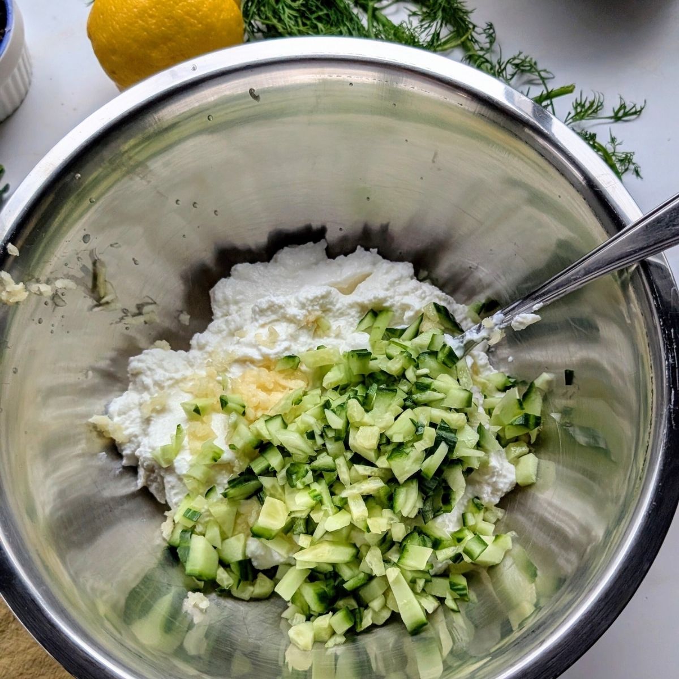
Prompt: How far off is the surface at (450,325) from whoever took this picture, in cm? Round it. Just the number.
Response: 42

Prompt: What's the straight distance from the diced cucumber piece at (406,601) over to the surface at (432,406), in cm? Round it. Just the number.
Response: 7

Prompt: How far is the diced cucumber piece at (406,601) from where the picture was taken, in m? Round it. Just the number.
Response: 0.37

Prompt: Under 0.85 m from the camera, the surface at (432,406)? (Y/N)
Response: Y

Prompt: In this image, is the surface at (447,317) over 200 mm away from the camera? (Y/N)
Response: Y

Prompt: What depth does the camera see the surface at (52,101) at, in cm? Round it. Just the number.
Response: 47

